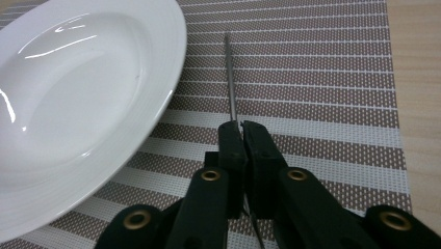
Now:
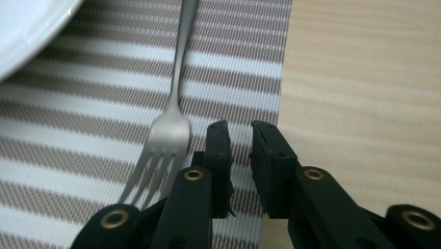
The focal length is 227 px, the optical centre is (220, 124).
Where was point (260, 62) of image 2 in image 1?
[367, 127]
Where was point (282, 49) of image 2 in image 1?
[393, 110]
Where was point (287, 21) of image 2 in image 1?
[389, 73]
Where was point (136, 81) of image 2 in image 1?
hidden
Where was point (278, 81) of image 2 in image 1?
[398, 152]
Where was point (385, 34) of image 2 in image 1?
out of view
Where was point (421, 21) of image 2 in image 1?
out of view
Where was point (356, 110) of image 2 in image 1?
out of view
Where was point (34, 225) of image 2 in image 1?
out of view
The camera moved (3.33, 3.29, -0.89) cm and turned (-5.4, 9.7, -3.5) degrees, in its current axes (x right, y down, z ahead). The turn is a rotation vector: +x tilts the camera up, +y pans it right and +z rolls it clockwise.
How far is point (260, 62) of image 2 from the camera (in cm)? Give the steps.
Same point in image 1: (367, 127)
Lens distortion: small
Corrected for the turn = (367, 127) rotated by (5.4, -9.7, 3.5) degrees = (318, 113)
Parallax in x = 318 - 260 = 58 px
Pixels from centre = 318 - 220 = 98 px
Depth = (focal length * move right - pixels from centre * move ahead) / parallax = (227 * 3.33 - 98 * (-0.89)) / 58 = (755.91 - (-87.22)) / 58 = 843.13 / 58 = 14.5 cm
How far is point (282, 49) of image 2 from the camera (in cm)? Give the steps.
Same point in image 1: (393, 110)
Lens distortion: small
Corrected for the turn = (393, 110) rotated by (5.4, -9.7, 3.5) degrees = (341, 99)
Parallax in x = 341 - 282 = 59 px
Pixels from centre = 341 - 220 = 121 px
Depth = (focal length * move right - pixels from centre * move ahead) / parallax = (227 * 3.33 - 121 * (-0.89)) / 59 = (755.91 - (-107.69)) / 59 = 863.6 / 59 = 14.6 cm
